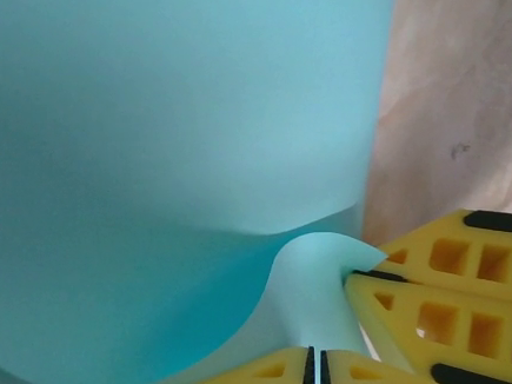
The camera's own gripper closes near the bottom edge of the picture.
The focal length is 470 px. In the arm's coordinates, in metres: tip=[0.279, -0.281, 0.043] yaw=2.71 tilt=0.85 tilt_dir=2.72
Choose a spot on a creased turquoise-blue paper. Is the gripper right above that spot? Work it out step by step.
Creased turquoise-blue paper: pixel (164, 79)
Where the gripper would land: (229, 310)
Offset right in the picture ≈ -0.009 m
Offset up in the picture ≈ 0.055 m
Picture right, in the arm's axes = (cos(yaw), sin(yaw)) = (cos(2.71), sin(2.71)) = (-0.908, 0.418)
Picture up, in the arm's axes = (-sin(yaw), cos(yaw)) = (-0.418, -0.908)
Move = offset right · picture right + offset up · picture up = -0.009 · (-0.908, 0.418) + 0.055 · (-0.418, -0.908) = (-0.015, -0.054) m
Target = tip + move = (0.279, -0.281) + (-0.015, -0.054) = (0.264, -0.335) m
Length of the move = √((-0.015)² + (-0.054)²) = 0.056 m
Lined up (within 0.02 m)? 0.056 ≥ 0.02, so no
